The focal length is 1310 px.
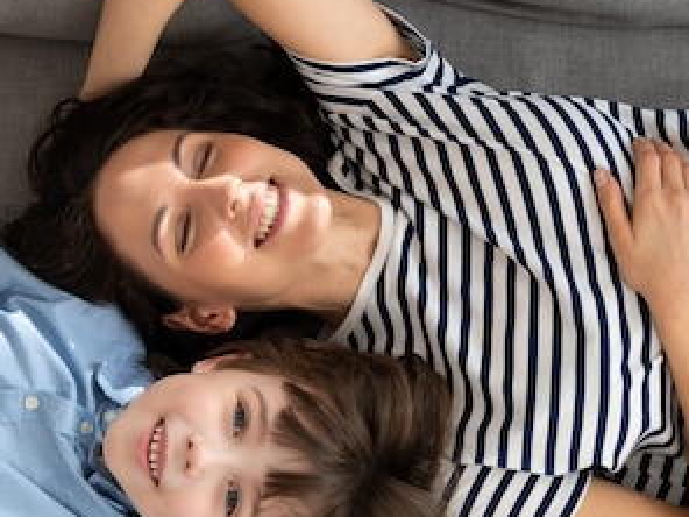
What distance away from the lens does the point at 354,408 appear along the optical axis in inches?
57.6

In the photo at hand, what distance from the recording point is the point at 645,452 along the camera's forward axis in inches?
65.2

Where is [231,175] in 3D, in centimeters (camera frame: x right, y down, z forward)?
(-13, -9, 147)

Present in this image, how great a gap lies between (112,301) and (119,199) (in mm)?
167

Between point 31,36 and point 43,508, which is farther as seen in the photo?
point 31,36

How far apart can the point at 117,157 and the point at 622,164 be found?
0.61 metres

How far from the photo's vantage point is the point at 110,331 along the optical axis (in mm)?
1614

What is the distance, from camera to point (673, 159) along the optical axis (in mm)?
1607

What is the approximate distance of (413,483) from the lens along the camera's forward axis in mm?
1513

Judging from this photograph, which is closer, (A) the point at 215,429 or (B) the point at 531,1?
(A) the point at 215,429

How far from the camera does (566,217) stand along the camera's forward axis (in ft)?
5.16

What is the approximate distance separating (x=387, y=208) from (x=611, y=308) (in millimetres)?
293

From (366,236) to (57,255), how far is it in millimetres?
380

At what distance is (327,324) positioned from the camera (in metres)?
1.68

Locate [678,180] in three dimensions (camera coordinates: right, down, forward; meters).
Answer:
(0.40, -0.09, 1.59)

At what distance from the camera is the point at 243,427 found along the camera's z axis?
1.43m

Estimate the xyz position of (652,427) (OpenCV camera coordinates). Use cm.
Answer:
(37, 20, 158)

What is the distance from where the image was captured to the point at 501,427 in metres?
1.55

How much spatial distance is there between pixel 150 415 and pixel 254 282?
19 centimetres

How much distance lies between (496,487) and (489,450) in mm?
47

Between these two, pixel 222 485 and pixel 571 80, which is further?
pixel 571 80
